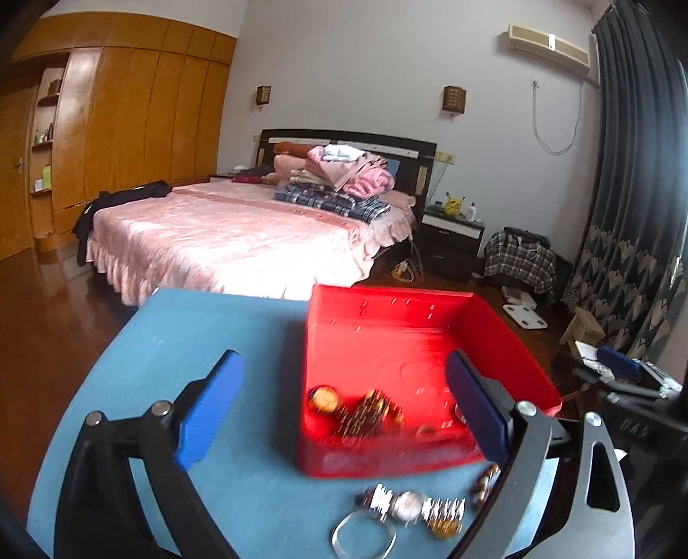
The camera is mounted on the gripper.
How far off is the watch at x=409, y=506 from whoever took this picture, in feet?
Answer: roughly 0.5 feet
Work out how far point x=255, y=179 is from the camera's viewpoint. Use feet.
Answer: roughly 7.2 feet
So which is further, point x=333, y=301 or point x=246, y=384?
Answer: point x=333, y=301
